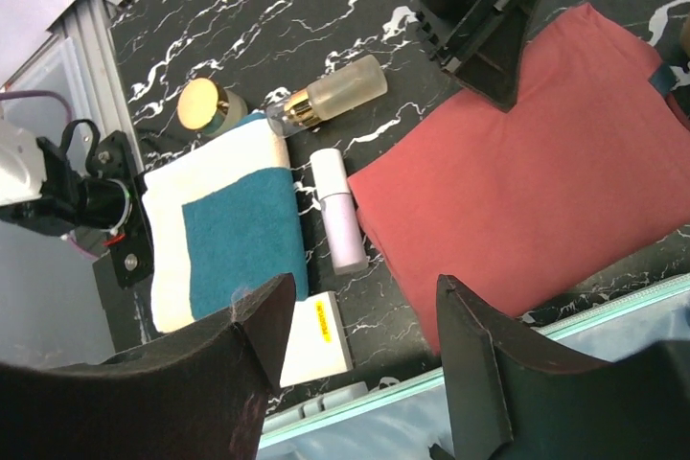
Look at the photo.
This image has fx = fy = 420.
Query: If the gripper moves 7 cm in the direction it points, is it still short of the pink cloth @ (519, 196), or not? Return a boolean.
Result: True
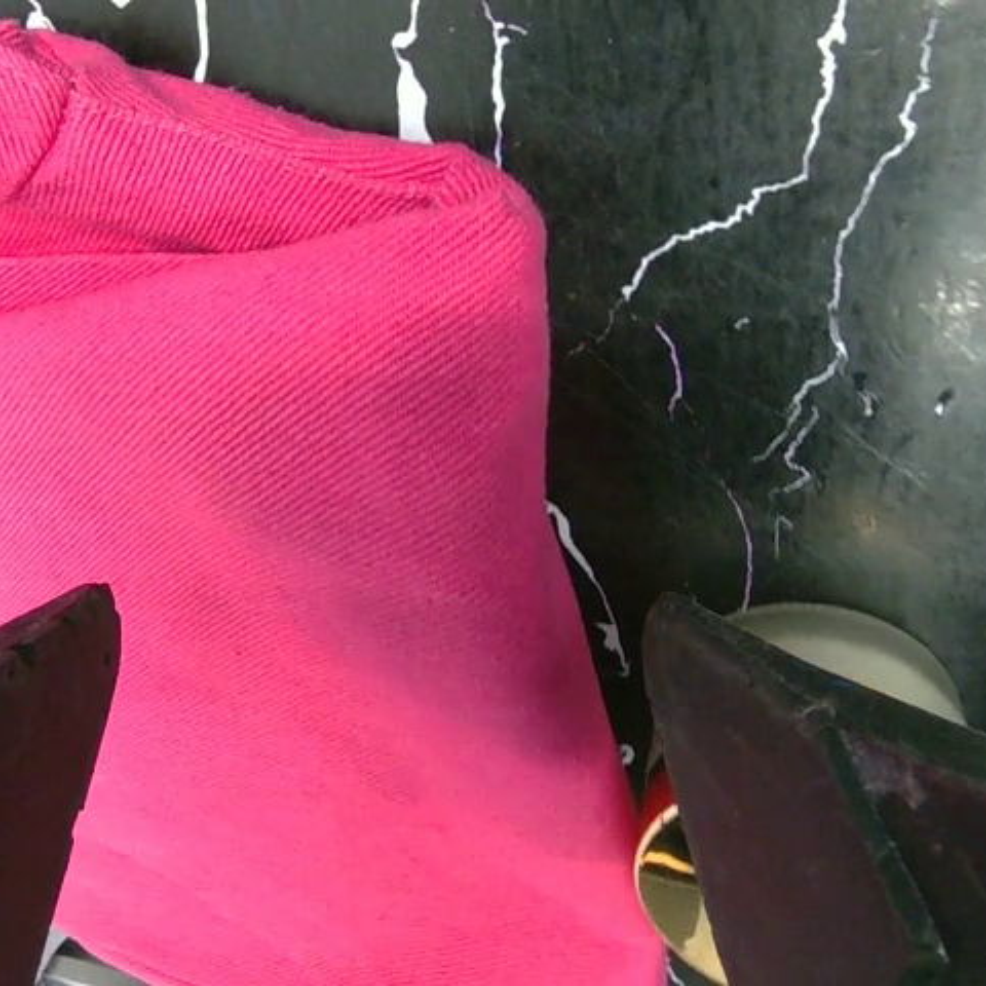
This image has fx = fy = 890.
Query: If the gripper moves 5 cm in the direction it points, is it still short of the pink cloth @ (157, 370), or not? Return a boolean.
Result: False
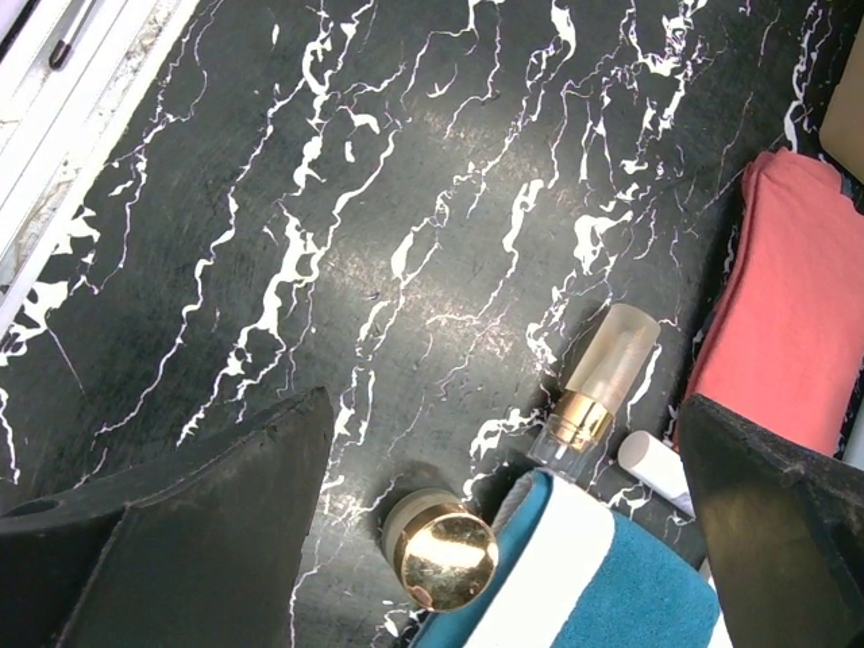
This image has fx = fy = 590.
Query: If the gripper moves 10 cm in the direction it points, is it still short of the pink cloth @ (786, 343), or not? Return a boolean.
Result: True
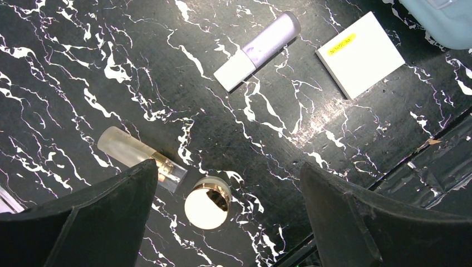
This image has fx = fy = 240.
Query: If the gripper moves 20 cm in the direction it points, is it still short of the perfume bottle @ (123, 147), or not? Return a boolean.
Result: False
